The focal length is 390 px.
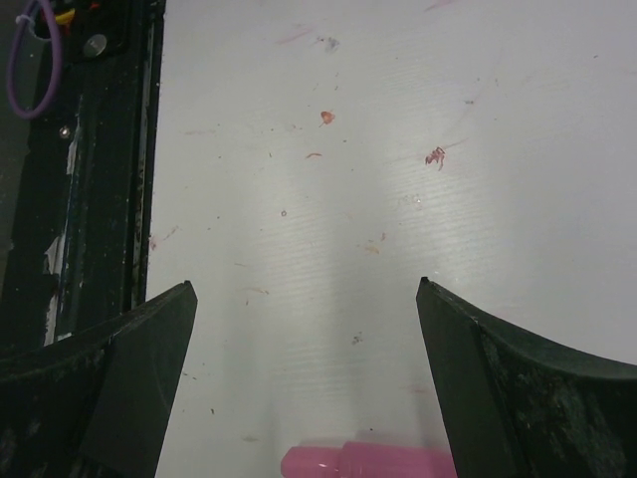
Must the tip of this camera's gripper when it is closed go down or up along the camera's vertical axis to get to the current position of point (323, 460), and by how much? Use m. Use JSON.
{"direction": "down", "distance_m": 0.101}

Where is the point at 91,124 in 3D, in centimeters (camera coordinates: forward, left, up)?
(37.8, 22.5, 11.3)

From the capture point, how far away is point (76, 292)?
12.61 inches

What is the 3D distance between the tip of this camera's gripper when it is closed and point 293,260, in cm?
13.4

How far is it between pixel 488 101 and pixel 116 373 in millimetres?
287

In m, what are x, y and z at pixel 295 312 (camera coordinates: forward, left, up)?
(0.269, 0.018, -0.049)

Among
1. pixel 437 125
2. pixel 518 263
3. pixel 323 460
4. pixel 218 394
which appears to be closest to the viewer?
pixel 323 460

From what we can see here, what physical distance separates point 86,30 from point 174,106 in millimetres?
163

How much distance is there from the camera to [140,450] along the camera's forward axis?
0.104m

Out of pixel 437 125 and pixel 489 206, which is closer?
pixel 489 206

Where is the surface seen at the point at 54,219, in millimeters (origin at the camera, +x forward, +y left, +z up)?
(350, 241, 19)

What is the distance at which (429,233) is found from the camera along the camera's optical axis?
26.3 centimetres

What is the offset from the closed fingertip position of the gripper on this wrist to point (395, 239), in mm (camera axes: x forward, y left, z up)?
(118, -57, 21)

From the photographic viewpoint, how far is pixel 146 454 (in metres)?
0.108

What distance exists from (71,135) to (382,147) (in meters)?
0.305

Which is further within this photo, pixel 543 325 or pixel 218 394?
pixel 218 394

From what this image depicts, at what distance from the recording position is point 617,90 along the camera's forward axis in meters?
0.260

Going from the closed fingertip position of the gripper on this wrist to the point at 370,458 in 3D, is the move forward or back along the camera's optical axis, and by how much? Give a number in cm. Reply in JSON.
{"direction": "forward", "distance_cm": 5.7}

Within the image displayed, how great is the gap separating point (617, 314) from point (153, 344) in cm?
24.4

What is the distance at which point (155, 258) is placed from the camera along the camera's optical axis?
0.313 m

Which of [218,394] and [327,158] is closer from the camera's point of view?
[218,394]

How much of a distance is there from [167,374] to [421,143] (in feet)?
0.761

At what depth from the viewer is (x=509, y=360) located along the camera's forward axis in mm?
78

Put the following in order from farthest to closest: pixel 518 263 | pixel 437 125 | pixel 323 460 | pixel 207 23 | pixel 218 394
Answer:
pixel 207 23
pixel 437 125
pixel 218 394
pixel 518 263
pixel 323 460

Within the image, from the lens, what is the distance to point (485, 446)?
91 mm

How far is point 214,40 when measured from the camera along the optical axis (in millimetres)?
373

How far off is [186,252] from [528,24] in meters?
0.315
